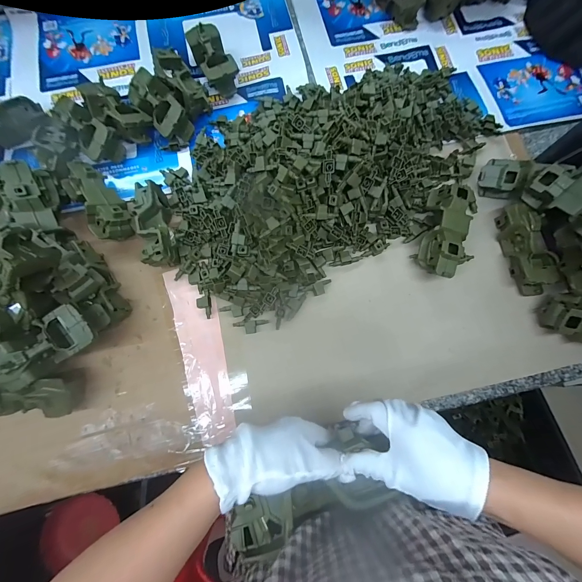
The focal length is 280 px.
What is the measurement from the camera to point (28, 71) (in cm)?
66.2

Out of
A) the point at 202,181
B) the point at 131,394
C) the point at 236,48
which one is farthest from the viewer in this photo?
the point at 236,48

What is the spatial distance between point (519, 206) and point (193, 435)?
76.6 centimetres

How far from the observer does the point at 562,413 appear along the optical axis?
1145 mm

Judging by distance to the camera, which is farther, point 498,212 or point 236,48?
point 236,48

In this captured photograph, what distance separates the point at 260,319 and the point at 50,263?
0.340m

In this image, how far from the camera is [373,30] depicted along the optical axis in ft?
2.278

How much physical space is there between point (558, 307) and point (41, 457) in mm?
1126

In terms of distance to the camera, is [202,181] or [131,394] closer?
[131,394]

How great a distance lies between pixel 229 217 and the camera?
0.543 metres

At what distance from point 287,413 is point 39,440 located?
1.960 feet

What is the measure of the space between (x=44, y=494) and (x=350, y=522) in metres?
0.535

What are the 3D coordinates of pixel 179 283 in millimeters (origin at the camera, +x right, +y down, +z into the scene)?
(-228, -15, 575)

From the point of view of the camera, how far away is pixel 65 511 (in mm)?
1001

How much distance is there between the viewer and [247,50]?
2.258 feet

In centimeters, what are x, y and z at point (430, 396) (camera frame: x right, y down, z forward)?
(27.0, 20.4, 54.8)

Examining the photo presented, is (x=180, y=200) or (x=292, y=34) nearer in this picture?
(x=180, y=200)

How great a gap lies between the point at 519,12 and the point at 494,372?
86.3cm

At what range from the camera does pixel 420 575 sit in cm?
16.9

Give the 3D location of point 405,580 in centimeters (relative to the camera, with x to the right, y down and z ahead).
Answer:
(6.9, 17.3, 16.9)

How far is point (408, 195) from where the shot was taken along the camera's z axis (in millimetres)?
579

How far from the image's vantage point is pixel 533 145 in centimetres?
64.5

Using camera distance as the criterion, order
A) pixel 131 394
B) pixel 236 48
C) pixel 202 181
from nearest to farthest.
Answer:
pixel 131 394, pixel 202 181, pixel 236 48
